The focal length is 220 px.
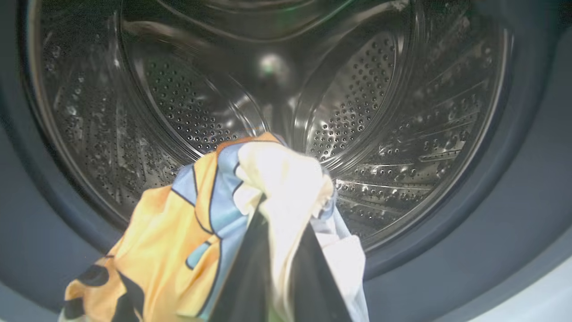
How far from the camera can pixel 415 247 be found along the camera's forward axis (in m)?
0.185

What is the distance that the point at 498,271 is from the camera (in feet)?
0.409

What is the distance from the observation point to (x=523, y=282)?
0.114 m

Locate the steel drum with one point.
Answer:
[356, 111]

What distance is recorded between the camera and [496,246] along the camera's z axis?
0.431ft
